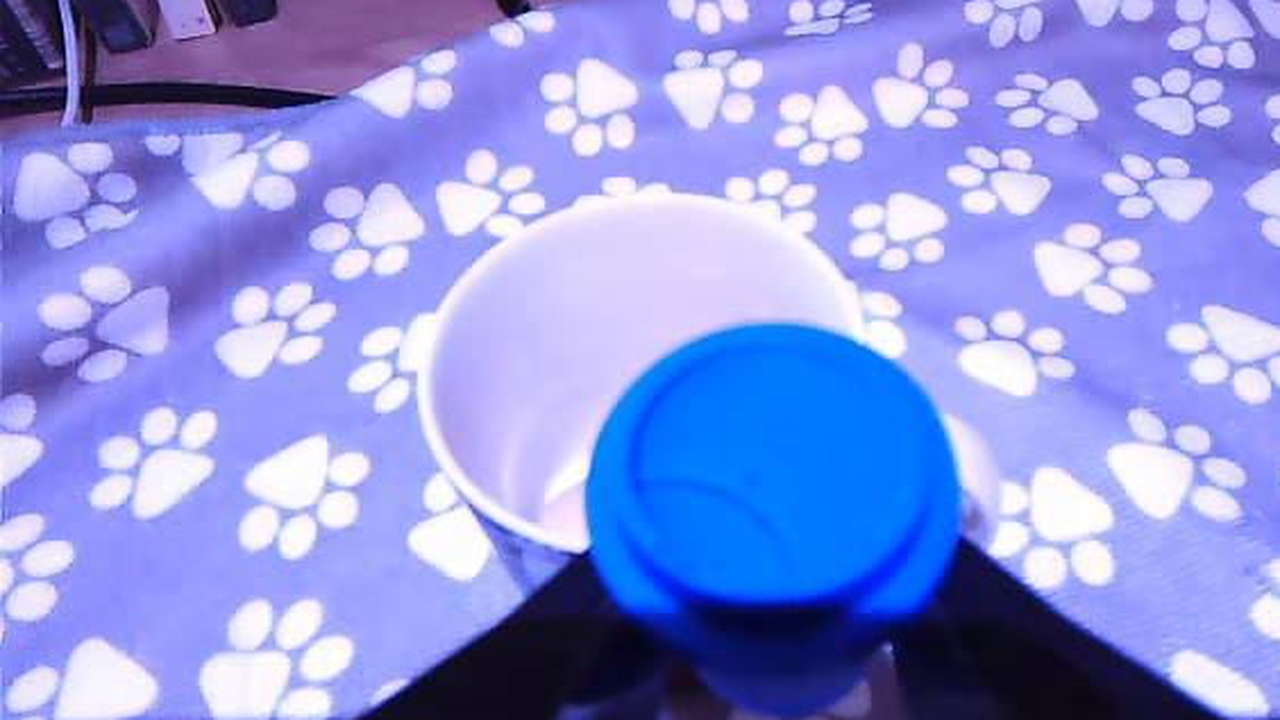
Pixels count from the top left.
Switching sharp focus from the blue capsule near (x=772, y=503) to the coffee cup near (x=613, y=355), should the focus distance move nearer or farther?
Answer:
farther
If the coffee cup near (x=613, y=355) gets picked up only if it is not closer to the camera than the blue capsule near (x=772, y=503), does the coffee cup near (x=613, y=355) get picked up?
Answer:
yes
